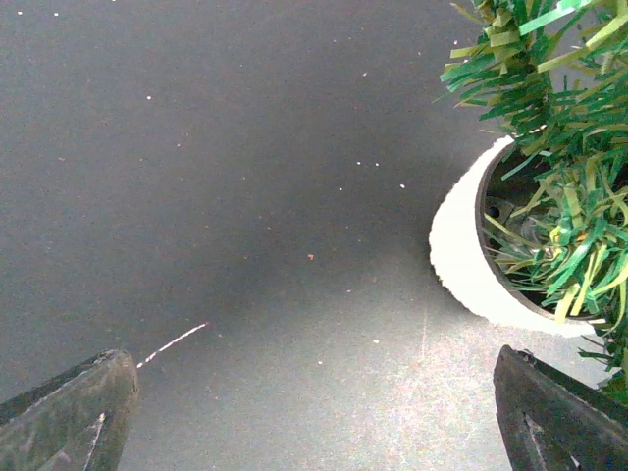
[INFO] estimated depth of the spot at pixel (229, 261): 22.2 cm
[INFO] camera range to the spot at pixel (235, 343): 21.3 cm
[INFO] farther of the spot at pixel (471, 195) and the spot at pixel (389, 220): the spot at pixel (389, 220)
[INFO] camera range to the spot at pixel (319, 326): 22.2 cm
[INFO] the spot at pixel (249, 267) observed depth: 22.3 cm
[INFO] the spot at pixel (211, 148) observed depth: 23.5 cm
